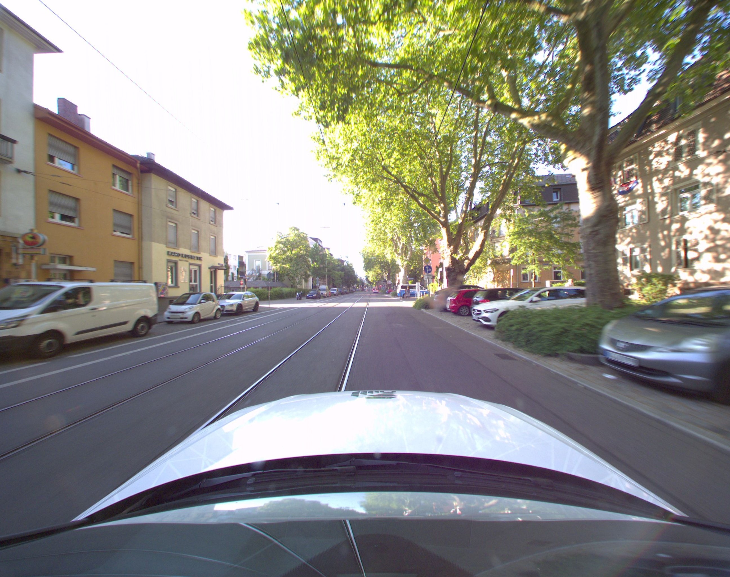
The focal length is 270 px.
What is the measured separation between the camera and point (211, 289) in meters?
26.1

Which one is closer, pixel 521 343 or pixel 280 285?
pixel 521 343

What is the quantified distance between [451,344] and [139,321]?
11120 millimetres

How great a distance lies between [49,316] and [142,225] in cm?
1431

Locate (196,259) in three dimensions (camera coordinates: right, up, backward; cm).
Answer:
(-1489, 229, -2340)

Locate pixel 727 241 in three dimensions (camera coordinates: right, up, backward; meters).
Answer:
(17.42, 2.20, -13.33)

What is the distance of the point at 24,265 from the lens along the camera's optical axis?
12.4 meters

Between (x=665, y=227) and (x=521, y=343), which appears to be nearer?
(x=521, y=343)

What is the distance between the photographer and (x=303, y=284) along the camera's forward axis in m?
62.2

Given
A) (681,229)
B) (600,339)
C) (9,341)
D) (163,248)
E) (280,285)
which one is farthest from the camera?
(280,285)

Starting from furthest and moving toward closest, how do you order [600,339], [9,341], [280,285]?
[280,285] → [9,341] → [600,339]

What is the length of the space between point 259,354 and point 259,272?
56310 millimetres

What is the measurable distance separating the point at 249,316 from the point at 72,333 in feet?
31.0

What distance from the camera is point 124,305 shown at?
9360 mm

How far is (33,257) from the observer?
501 inches

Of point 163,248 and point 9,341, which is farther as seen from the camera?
point 163,248

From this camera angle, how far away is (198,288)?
941 inches

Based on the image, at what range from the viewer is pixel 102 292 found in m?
8.72

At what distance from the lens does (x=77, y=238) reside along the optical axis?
48.1 feet

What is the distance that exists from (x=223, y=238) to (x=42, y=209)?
1472cm

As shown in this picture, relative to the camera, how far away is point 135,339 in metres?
9.91

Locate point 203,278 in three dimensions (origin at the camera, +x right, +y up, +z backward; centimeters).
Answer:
(-1487, 74, -2441)

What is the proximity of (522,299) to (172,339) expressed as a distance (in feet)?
40.3
